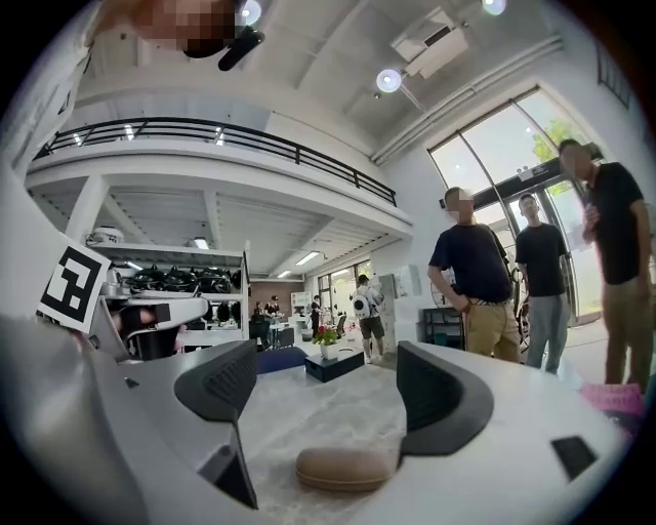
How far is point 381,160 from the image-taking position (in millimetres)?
3577

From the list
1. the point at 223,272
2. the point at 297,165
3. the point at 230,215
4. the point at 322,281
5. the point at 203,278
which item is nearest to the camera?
the point at 203,278

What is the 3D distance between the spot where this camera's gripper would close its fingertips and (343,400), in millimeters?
476

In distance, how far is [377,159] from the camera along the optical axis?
3.63m

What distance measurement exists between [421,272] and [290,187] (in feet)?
9.76

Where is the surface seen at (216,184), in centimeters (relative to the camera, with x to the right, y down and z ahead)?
(-116.1, -88.4, 136.1)

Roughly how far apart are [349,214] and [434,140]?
319.3 cm

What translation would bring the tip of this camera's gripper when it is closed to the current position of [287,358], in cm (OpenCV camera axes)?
(-18.2, 42.5, 61.0)

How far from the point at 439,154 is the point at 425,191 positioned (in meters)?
1.10

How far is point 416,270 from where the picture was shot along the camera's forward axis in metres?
3.02

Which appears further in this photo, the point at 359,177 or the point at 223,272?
the point at 359,177

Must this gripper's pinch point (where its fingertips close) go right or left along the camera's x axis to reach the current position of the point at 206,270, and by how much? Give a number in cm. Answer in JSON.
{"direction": "left", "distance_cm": 110.1}

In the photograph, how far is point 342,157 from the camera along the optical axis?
310.1 centimetres

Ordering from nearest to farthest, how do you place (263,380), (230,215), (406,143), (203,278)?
(263,380) < (203,278) < (230,215) < (406,143)

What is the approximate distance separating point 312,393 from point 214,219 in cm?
266.2

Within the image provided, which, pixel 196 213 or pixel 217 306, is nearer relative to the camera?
pixel 217 306

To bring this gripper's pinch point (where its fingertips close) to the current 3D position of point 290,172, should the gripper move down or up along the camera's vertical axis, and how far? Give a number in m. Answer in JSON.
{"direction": "up", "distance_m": 1.193}

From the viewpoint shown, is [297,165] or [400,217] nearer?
[297,165]

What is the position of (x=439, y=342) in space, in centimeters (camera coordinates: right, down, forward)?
(191.4, 128.8, 206.7)

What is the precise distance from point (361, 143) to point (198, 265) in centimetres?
439.2

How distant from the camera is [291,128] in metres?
2.51

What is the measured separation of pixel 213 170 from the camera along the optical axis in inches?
50.70

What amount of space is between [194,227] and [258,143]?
1.94 m

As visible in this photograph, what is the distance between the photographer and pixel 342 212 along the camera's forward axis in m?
2.23

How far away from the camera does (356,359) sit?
62.3 cm

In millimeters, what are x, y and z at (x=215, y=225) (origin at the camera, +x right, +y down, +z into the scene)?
(-1816, -681, 2240)

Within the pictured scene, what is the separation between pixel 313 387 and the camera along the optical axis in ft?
1.61
